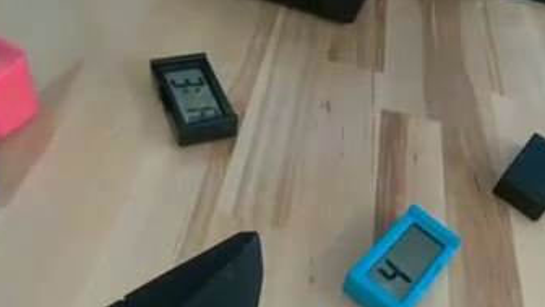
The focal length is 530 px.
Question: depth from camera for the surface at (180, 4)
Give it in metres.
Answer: 0.416 metres

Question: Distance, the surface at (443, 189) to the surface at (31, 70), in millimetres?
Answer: 262 millimetres

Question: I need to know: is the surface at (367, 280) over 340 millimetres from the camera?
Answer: nope

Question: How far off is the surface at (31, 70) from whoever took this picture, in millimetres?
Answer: 351 millimetres

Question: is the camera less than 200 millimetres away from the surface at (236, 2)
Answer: nope

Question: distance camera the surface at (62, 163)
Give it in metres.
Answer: 0.307 metres

